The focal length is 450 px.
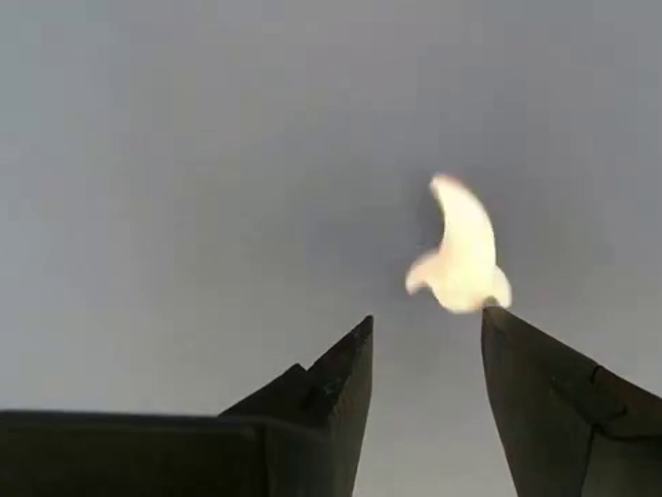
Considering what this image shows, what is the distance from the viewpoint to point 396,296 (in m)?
0.132

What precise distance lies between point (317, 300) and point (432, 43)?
7.7 cm

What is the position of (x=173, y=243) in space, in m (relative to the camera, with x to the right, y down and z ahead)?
(-0.046, -0.001, 0.135)

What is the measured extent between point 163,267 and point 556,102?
11.9cm

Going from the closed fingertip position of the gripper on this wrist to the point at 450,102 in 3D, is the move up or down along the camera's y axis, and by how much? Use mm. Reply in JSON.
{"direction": "up", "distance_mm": 58}

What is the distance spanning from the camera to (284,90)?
11.8 centimetres

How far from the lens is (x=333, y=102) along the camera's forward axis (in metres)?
0.118

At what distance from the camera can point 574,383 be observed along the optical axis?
0.065 meters

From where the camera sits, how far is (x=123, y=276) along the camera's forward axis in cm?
14.0

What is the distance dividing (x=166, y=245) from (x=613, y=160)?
0.128 m

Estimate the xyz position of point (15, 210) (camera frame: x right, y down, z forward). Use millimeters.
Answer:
(-91, -11, 138)

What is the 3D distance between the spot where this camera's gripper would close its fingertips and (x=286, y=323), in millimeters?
47

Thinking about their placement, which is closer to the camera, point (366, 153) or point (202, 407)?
point (366, 153)

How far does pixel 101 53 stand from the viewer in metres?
0.122

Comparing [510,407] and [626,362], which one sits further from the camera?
[626,362]

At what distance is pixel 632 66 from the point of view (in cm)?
10.5

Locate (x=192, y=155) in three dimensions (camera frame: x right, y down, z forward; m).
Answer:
(-0.038, -0.025, 0.127)

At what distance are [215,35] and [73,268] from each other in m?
0.081

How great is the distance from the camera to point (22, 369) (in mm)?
155

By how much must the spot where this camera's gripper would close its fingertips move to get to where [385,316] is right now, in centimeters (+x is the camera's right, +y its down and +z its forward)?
(-0.5, 0.0, 2.6)

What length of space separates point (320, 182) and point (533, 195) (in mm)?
59

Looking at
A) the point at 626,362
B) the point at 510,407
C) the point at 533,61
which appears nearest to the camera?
the point at 510,407

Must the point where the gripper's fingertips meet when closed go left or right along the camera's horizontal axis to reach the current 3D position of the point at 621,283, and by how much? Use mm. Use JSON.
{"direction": "right", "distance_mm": 64}

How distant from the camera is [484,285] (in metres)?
0.126

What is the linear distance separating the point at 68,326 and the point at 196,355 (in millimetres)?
41

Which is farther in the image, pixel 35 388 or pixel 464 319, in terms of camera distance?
pixel 35 388

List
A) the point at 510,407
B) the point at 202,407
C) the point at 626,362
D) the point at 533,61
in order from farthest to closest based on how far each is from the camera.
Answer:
the point at 202,407, the point at 626,362, the point at 533,61, the point at 510,407
